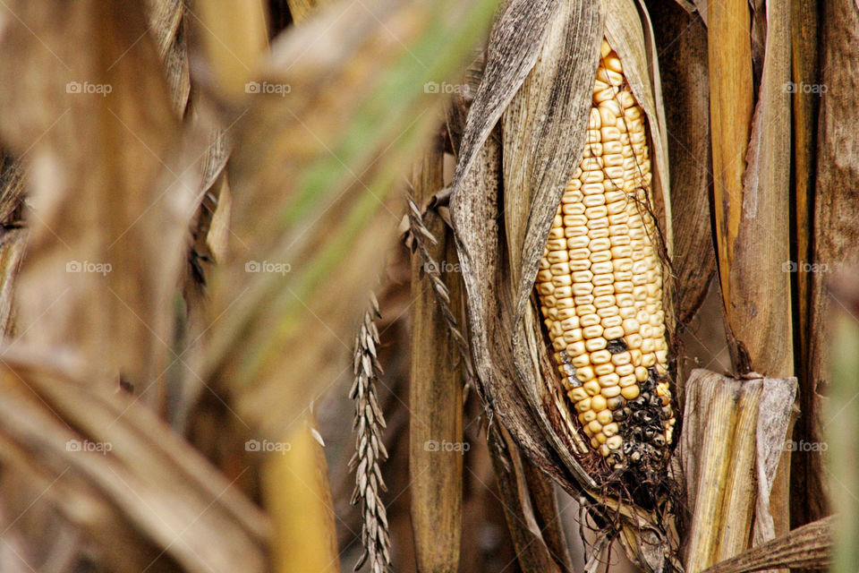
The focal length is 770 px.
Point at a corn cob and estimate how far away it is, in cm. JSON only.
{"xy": [611, 284], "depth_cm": 29.7}
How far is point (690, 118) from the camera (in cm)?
32.8
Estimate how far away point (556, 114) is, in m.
0.29
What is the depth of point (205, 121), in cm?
29.7
